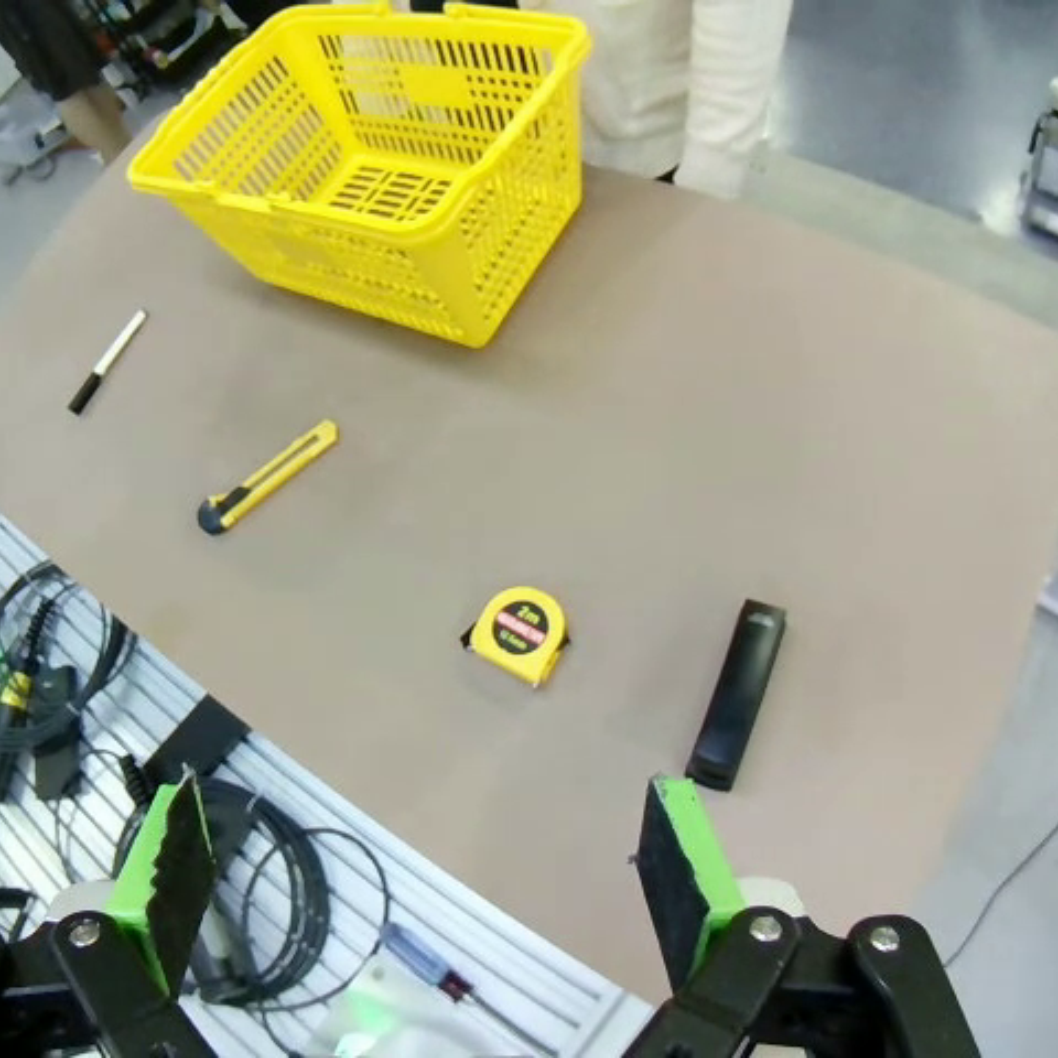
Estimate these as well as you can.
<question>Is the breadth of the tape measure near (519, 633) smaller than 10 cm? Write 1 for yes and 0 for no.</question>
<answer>1</answer>
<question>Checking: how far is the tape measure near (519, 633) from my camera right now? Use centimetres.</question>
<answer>53.5 cm.</answer>
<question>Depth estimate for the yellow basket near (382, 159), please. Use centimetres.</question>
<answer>78.1 cm.</answer>
